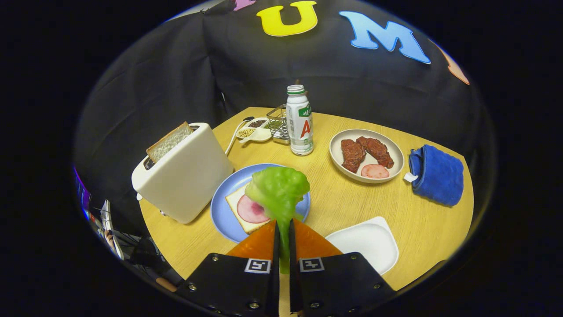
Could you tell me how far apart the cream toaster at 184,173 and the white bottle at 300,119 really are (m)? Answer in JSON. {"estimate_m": 0.278}
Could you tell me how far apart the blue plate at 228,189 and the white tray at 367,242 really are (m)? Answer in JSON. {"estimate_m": 0.311}
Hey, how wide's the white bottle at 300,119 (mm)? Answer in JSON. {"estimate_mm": 58}
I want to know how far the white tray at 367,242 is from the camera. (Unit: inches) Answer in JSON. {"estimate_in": 6.5}
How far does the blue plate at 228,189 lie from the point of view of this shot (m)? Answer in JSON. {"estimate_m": 0.304}
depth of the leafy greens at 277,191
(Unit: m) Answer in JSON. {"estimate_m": 0.152}
